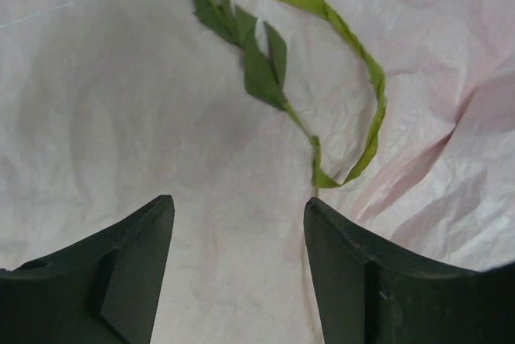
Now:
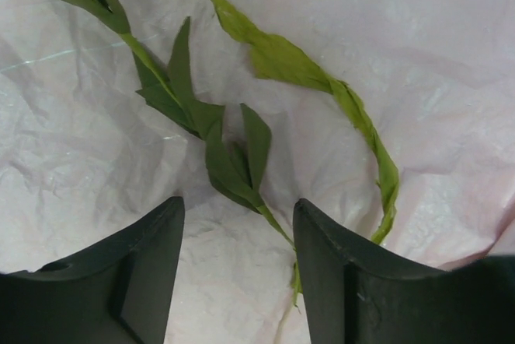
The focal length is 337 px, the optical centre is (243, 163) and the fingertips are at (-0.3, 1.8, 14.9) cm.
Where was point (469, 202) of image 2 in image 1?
[432, 96]
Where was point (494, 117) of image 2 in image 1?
[436, 31]
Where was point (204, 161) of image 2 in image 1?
[241, 67]
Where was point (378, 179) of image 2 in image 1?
[370, 79]
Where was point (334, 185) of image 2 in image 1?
[336, 86]
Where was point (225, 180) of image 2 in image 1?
[259, 80]
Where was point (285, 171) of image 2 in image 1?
[300, 75]
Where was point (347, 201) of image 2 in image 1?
[348, 99]
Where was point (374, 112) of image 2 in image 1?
[356, 30]
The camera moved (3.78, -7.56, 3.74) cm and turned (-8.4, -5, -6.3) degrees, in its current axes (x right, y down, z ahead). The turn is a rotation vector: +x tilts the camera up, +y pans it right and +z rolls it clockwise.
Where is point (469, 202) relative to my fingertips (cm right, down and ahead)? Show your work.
In image 1: (432, 96)
Lens distortion: small
With the camera's turn undone = (432, 96) rotated by (8.4, 5, 6.3) degrees = (491, 63)
Parallax in y = 63 - 202 = -139 px
Pixels from centre = 63 - 163 = -100 px
Depth = (focal length · move down - pixels from centre · move ahead) / parallax = (337 · (-7.56) - (-100) · 3.74) / (-139) = (-2547.72 - (-374)) / (-139) = -2173.72 / (-139) = 15.6 cm
Right of the camera ≈ 10.6 cm
Down from the camera ≈ 1.8 cm
From the fingertips = (right, down, depth) - fingertips = (10.6, 1.8, 15.6) - (-0.3, 1.8, 14.9) = (10.9, 0.0, 0.7) cm
Would closing now pinch that exact spot? no
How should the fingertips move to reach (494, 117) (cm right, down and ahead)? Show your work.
In image 1: (436, 31)
Lens distortion: small
With the camera's turn undone = (436, 31) rotated by (8.4, 5, 6.3) degrees = (511, -13)
Parallax in y = -13 - 117 = -130 px
Pixels from centre = -13 - 163 = -176 px
Depth = (focal length · move down - pixels from centre · move ahead) / parallax = (337 · (-7.56) - (-176) · 3.74) / (-130) = (-2547.72 - (-658.24)) / (-130) = -1889.48 / (-130) = 14.5 cm
Right of the camera ≈ 11.0 cm
Down from the camera ≈ -2.0 cm
From the fingertips = (right, down, depth) - fingertips = (11.0, -2.0, 14.5) - (-0.3, 1.8, 14.9) = (11.3, -3.8, -0.4) cm
Would closing now pinch that exact spot? no
